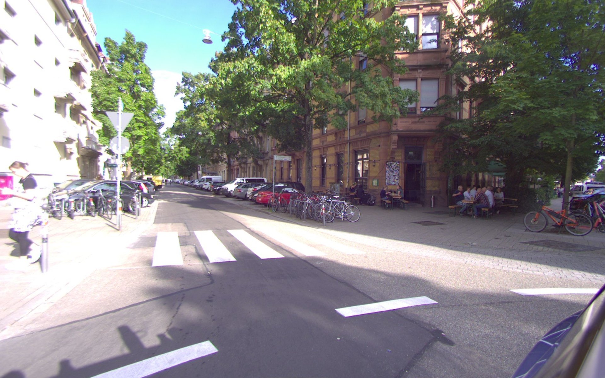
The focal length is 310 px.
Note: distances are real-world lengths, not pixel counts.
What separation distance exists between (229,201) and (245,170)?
1060 inches

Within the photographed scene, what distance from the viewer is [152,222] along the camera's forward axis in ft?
37.5

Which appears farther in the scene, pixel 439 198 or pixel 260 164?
pixel 260 164

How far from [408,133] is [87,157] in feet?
102

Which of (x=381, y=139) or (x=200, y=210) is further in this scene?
(x=381, y=139)

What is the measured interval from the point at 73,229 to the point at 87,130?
1164 inches

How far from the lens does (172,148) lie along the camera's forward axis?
66401mm

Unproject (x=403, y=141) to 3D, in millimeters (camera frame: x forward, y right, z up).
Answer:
(19278, 6500, 2600)

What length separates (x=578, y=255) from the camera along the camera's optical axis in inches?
273

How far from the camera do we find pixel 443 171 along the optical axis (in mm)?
18956

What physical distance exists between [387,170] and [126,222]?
1451 centimetres

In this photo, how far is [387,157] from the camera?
64.0 ft

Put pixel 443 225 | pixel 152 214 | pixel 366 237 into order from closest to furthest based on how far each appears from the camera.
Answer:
pixel 366 237 → pixel 443 225 → pixel 152 214

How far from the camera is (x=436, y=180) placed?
19.0 meters

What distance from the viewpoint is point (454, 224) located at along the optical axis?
1125cm

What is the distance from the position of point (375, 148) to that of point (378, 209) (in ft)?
15.4

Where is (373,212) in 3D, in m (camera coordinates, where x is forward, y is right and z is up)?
(15.74, 3.80, -1.29)

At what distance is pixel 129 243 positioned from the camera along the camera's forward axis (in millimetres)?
7277

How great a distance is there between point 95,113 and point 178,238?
2107cm

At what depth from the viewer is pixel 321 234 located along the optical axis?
9513 mm

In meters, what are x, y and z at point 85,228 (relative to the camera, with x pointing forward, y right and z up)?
(9.19, -6.26, -1.21)

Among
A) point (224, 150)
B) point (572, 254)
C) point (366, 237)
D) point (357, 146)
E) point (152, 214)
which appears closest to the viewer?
point (572, 254)

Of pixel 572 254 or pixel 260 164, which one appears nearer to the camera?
pixel 572 254
